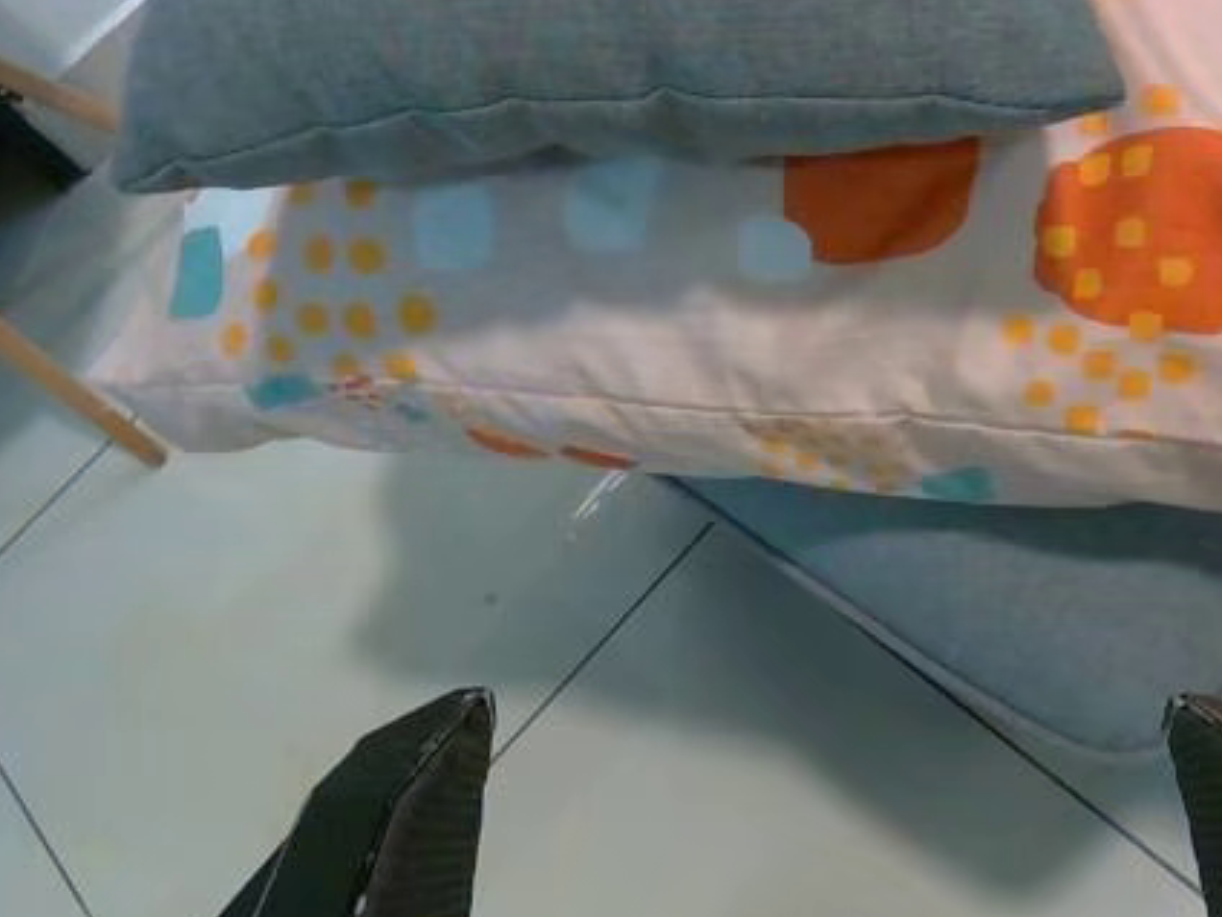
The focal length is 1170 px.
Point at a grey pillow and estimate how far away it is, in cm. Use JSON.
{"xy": [612, 30], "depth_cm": 30.5}
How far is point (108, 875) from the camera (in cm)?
94.0
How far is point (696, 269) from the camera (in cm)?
39.9
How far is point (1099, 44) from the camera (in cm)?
31.0
